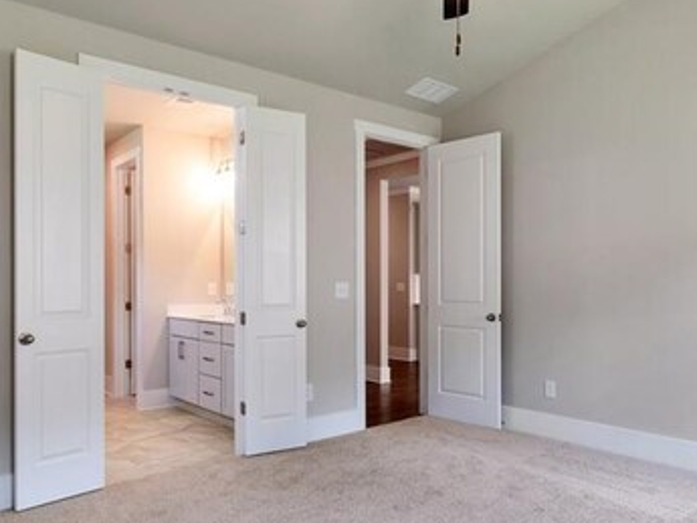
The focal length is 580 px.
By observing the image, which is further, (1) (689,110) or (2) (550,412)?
(2) (550,412)

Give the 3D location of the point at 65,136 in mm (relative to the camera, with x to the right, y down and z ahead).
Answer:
(-1521, -671, 3315)

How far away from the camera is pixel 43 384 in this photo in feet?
10.4

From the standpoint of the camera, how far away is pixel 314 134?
14.8 ft

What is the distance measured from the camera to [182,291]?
6.01 metres

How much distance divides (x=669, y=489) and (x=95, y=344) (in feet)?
11.1

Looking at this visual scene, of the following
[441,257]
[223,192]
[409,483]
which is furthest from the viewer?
[223,192]

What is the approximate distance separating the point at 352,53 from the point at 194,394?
127 inches

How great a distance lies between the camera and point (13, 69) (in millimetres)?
3256

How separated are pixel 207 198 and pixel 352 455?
131 inches

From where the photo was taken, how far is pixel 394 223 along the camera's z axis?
8.74 m

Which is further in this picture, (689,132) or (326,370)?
(326,370)

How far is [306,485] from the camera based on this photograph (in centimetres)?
338

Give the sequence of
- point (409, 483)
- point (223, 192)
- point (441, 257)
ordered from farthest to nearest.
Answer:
point (223, 192) → point (441, 257) → point (409, 483)

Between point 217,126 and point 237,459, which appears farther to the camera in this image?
point 217,126

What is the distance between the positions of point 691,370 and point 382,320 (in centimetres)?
371

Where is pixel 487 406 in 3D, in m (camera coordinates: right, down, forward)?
(1.14, 1.18, 4.62)

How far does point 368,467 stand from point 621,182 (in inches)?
103

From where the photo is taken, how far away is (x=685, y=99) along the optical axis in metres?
3.72

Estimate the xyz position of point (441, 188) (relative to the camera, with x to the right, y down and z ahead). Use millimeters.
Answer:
(821, -624, 5063)

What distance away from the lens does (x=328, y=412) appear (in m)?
4.46

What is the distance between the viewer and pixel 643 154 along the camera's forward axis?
3.91 meters

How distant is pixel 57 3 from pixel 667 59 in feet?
12.2
